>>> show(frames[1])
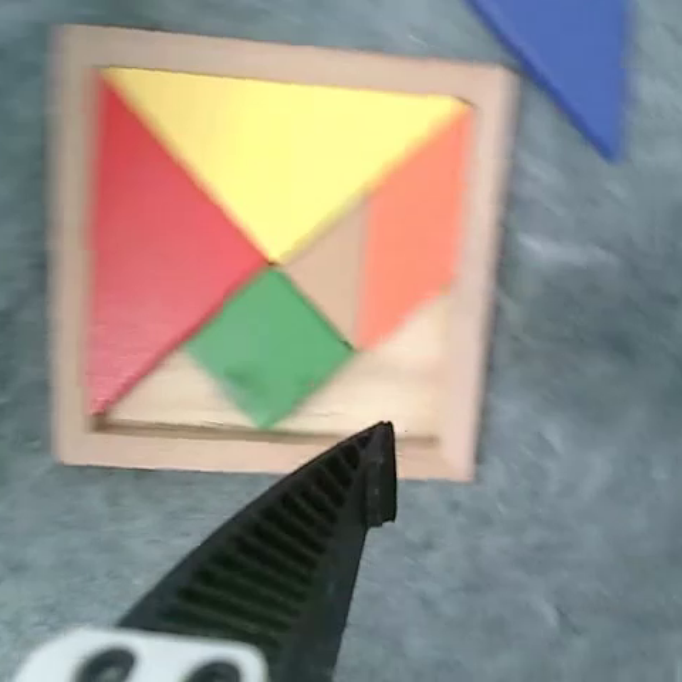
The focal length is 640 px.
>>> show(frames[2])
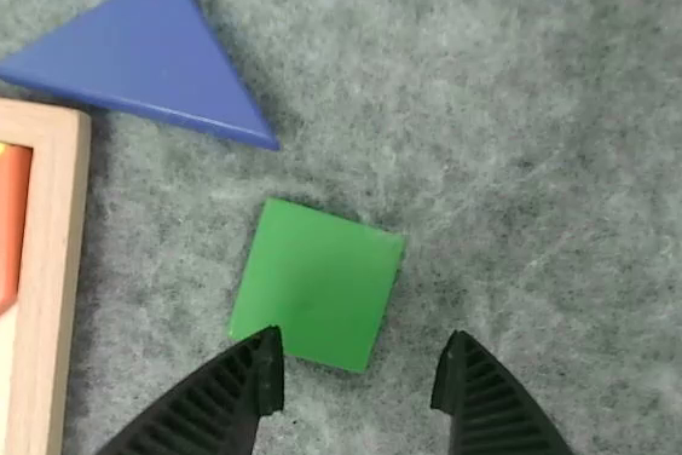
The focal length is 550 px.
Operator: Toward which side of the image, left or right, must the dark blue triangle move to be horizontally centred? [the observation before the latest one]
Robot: Left.
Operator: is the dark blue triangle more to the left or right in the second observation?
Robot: Left.
